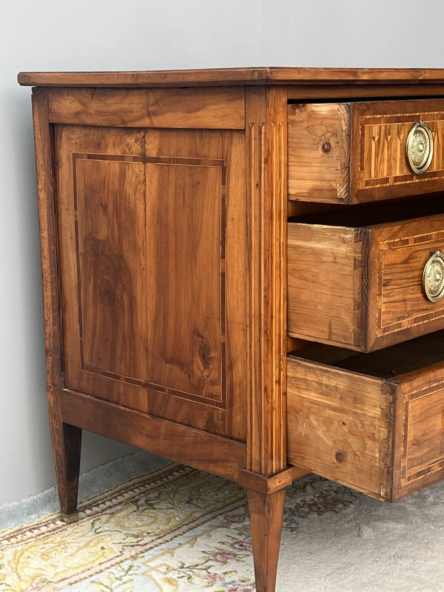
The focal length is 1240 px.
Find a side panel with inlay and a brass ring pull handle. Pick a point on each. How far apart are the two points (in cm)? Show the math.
Side panel with inlay: at (156, 270), depth: about 217.8 cm
Brass ring pull handle: at (420, 147), depth: about 201.9 cm
Offset in the image plane: about 48.1 cm
Depth offset = 217.8 - 201.9 = 15.9 cm
Distance = sqrt(offset in the image plane^2 + depth offset^2) = sqrt(48.1^2 + 15.9^2) = 50.7 cm
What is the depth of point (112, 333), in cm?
228.8
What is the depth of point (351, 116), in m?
1.890
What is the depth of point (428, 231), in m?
2.007
